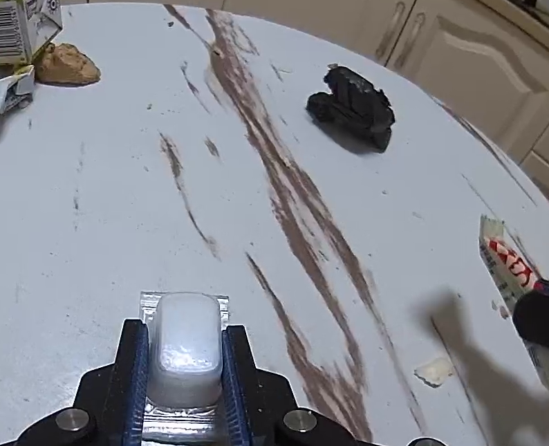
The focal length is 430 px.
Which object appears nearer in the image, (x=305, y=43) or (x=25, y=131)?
(x=25, y=131)

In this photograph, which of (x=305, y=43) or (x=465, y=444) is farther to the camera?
(x=305, y=43)

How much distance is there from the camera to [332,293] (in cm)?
21.1

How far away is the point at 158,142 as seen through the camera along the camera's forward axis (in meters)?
0.24

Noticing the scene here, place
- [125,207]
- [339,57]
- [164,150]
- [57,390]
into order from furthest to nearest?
[339,57] > [164,150] > [125,207] > [57,390]

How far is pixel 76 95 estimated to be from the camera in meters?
0.25

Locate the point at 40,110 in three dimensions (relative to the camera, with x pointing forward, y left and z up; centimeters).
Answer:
(23.2, 13.4, 6.8)

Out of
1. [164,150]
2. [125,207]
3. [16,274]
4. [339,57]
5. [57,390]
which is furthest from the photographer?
[339,57]

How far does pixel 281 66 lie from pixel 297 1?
733mm

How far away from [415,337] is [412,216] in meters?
0.09

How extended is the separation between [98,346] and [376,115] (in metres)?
0.23

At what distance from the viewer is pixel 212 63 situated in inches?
12.75

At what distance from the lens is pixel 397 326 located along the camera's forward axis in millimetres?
211

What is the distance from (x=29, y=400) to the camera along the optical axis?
0.429 ft

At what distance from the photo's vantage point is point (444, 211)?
29.1 centimetres

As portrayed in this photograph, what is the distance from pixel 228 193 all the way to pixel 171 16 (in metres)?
0.22

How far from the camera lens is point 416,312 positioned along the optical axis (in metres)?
0.22

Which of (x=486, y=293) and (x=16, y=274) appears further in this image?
(x=486, y=293)

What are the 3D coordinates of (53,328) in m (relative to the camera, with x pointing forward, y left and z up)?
(0.152, 0.083, -0.041)

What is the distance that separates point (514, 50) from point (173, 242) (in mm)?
989

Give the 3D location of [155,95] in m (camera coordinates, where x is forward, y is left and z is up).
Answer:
(0.274, 0.074, 0.083)

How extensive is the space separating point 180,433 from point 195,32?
1.071ft

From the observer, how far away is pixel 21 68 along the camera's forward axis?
196 millimetres
